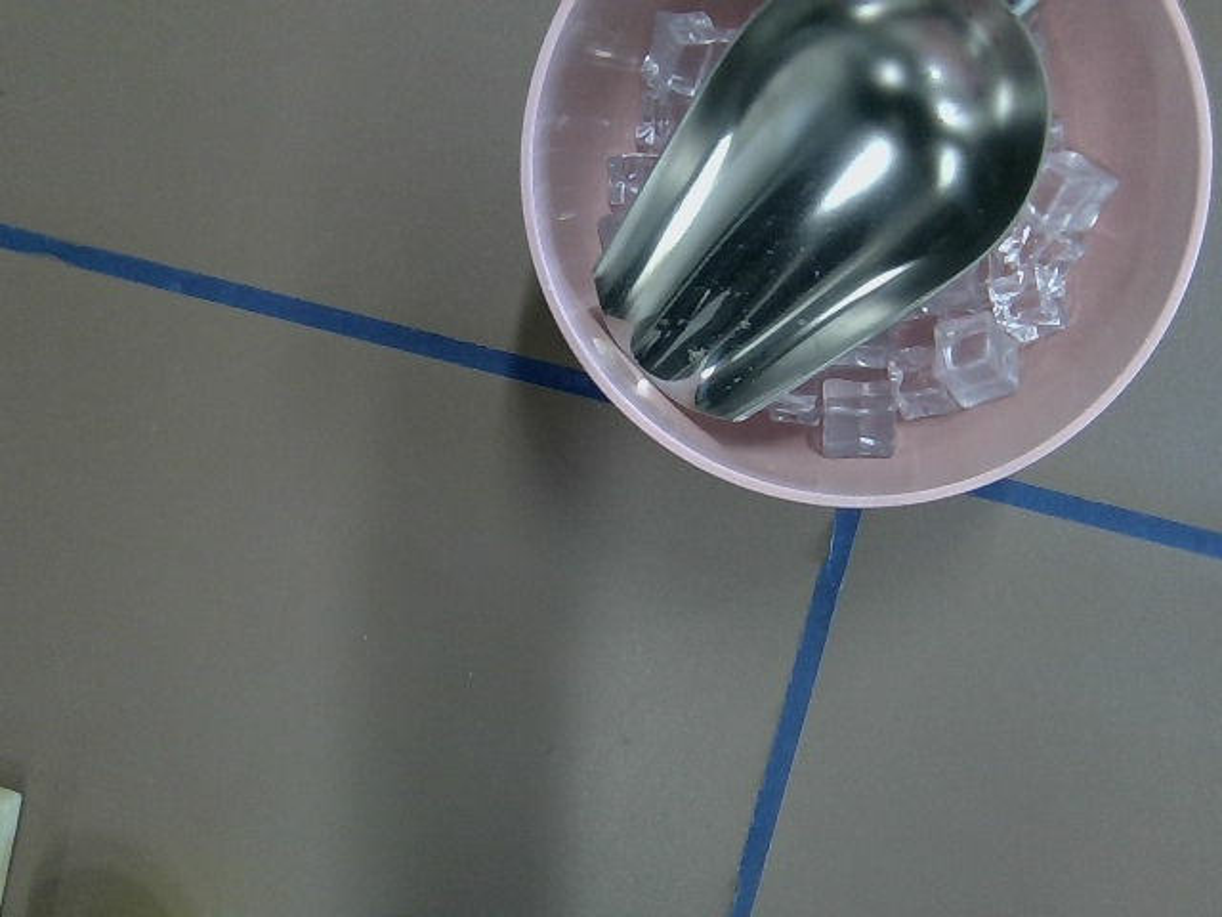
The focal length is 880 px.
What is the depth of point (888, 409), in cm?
31.0
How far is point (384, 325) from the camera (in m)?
0.363
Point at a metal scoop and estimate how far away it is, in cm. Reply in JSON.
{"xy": [854, 153], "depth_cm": 27.4}
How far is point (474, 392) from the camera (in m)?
0.363
